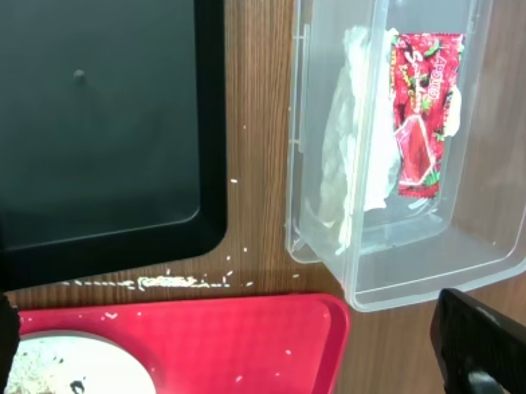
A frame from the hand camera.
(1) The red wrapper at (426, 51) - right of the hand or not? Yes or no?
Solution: Yes
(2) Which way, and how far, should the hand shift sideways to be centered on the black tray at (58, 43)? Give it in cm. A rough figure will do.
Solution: Left: 11cm
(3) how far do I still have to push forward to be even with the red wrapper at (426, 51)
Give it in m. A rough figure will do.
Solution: 0.27m
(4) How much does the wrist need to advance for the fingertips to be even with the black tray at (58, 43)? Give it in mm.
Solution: 220mm
